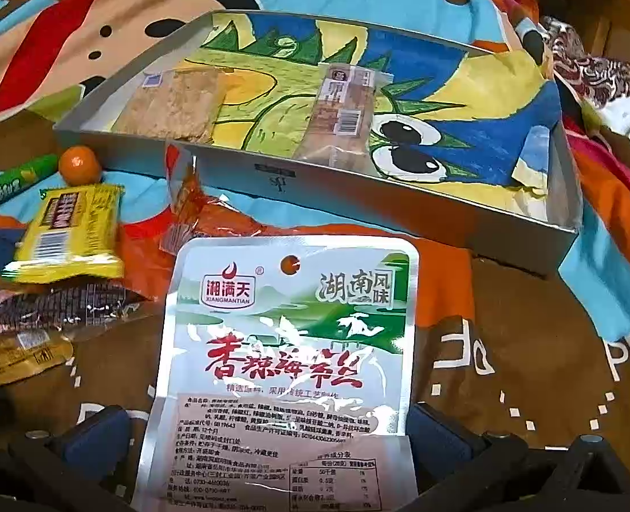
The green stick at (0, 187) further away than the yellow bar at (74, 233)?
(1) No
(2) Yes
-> (2)
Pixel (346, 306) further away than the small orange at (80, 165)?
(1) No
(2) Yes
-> (1)
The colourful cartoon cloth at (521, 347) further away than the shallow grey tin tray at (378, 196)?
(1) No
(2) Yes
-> (1)
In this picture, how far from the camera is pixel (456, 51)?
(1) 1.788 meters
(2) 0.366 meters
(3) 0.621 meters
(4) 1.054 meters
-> (2)
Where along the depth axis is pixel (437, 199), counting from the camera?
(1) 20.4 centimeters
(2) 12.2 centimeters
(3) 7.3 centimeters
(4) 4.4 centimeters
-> (1)
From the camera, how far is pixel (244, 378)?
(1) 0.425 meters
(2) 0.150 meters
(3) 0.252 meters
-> (2)
